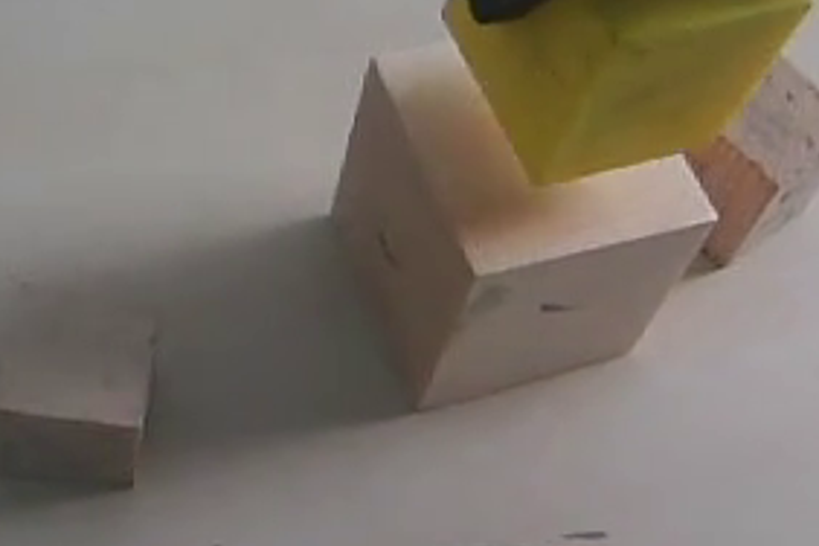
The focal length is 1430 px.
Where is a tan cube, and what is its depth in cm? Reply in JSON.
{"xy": [500, 280], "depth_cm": 38.6}
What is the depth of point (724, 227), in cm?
49.1
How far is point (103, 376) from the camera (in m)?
0.380
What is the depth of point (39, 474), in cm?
39.8
